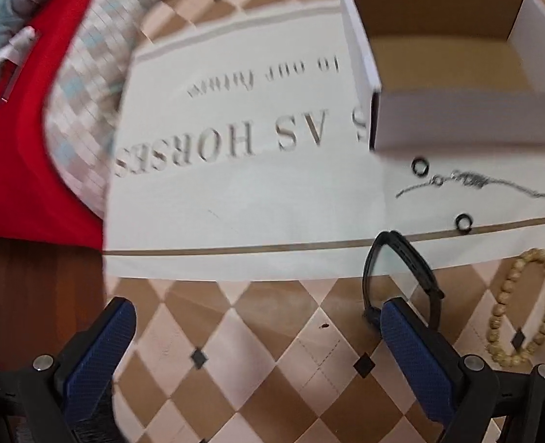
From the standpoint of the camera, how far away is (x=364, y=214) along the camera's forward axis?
0.199 metres

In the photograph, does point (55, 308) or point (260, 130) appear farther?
point (55, 308)

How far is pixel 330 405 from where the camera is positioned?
0.178 metres

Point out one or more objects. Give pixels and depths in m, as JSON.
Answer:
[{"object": "black watch strap", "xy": [400, 271], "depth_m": 0.186}, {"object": "white printed cloth", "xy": [254, 198], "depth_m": 0.222}]

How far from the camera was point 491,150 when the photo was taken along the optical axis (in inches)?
7.11

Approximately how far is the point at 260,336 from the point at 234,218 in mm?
89

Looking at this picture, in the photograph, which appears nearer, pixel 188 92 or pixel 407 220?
pixel 407 220

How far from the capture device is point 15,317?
0.905 meters

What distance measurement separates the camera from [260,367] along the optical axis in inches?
7.69

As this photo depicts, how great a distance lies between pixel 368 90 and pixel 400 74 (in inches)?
3.66

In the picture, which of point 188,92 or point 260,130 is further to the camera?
point 188,92

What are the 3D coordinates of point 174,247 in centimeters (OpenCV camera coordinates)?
(-7.8, 2.1, 23.1)

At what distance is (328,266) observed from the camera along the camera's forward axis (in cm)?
19.9

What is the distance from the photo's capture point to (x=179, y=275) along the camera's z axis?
0.737 ft

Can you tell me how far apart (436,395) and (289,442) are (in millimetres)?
163

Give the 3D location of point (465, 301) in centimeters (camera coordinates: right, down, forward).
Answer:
(13.3, 5.6, 16.9)

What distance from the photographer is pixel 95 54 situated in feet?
1.035

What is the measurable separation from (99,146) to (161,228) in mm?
170
